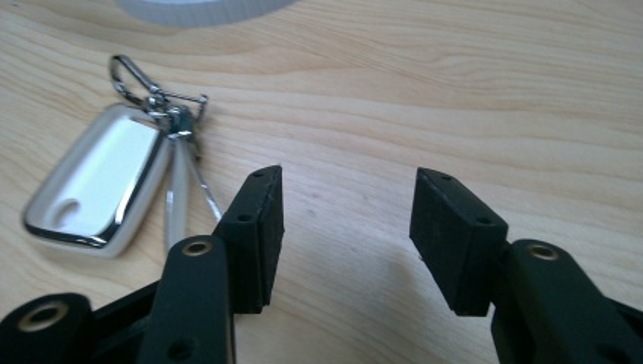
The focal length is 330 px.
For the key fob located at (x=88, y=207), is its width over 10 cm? No
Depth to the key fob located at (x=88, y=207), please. 12.5 cm
